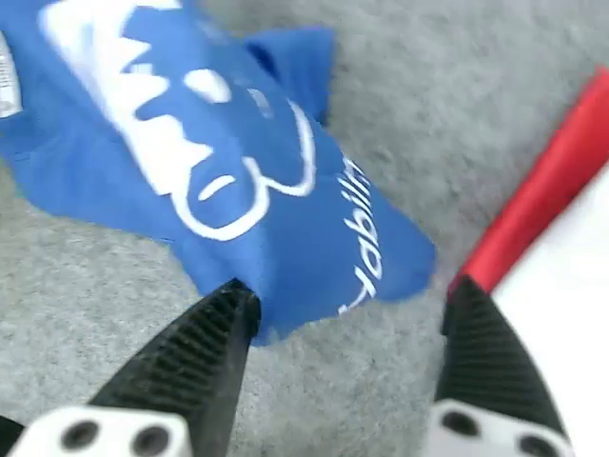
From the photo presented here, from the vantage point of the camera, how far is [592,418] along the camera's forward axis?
214 mm

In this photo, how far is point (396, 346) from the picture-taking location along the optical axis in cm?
26.4

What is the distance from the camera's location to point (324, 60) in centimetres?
21.2

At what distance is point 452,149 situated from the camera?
229 millimetres

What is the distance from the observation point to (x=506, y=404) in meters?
0.08

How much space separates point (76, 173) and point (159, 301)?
84mm

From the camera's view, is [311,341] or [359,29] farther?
[311,341]

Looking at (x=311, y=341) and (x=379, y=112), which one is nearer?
(x=379, y=112)

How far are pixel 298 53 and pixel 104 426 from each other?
0.18 meters

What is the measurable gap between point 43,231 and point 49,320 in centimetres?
5.5

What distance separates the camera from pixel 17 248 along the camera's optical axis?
0.793ft

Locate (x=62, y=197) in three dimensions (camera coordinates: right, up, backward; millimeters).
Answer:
(-126, 13, -230)

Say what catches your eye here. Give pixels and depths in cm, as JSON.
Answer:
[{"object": "red shirt", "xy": [542, 186], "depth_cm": 22.3}]

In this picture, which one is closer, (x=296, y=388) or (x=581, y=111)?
(x=581, y=111)

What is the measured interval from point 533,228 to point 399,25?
125mm

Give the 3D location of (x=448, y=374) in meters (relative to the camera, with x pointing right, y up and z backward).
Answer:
(0.031, -0.031, -0.089)

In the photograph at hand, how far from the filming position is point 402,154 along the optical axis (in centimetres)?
22.9

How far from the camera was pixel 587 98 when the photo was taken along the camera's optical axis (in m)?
0.21
